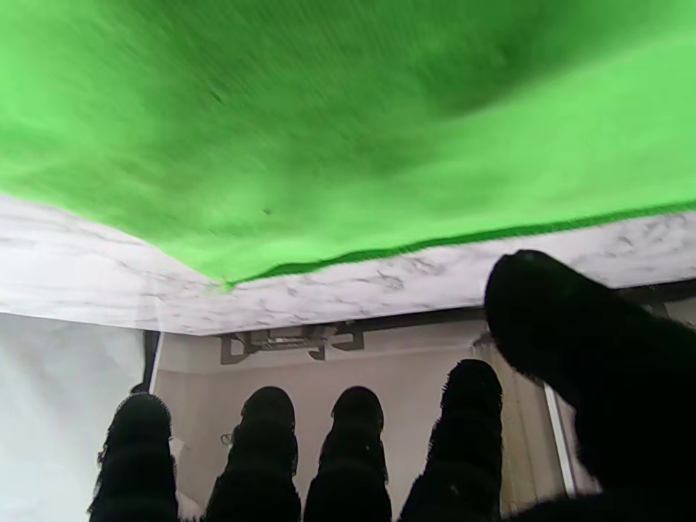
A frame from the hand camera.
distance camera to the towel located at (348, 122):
11.1 centimetres
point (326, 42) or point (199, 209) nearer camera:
point (326, 42)
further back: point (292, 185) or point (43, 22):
point (292, 185)
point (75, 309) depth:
32.7 centimetres
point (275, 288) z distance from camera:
32.1 centimetres
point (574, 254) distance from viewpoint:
29.7 centimetres
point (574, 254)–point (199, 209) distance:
26.8 centimetres
